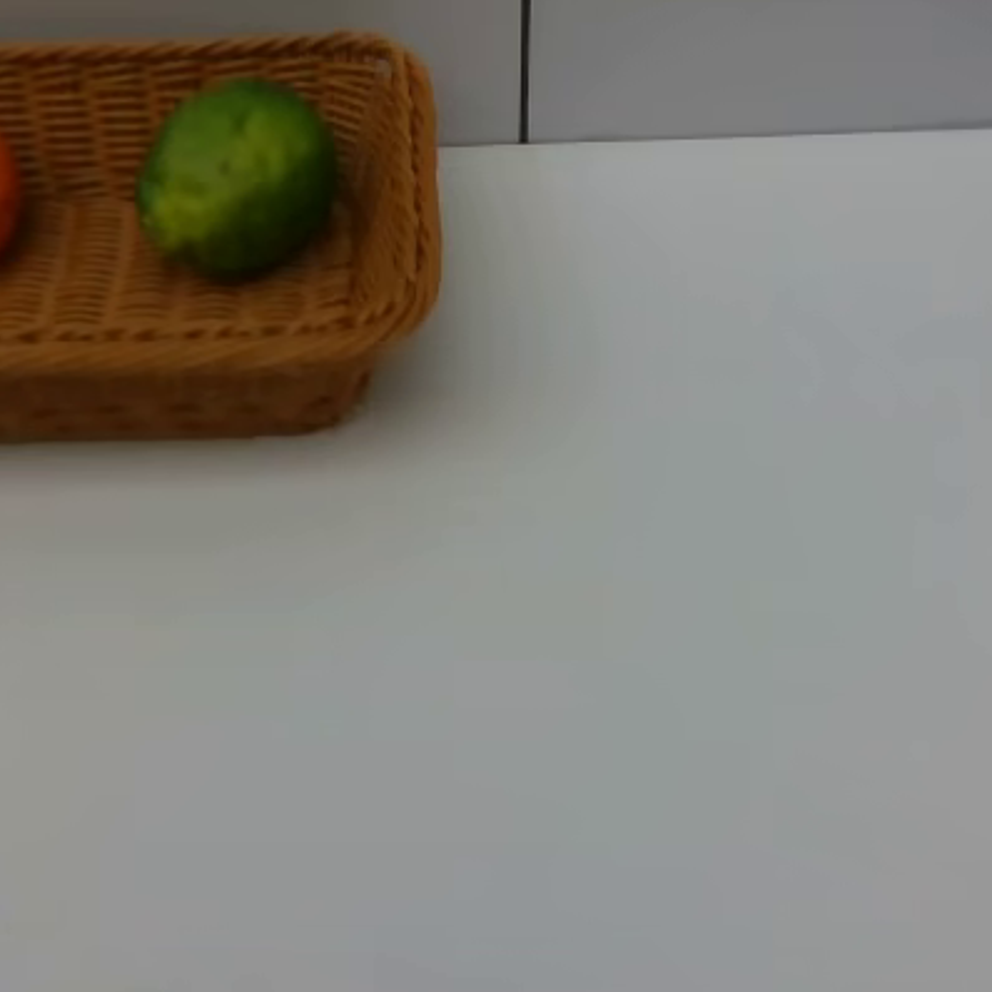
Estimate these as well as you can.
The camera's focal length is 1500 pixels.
From the hand's current position, the tan basket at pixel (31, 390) is to the left.
The approach depth from the fingertips to the tan basket is about 15.6 in.
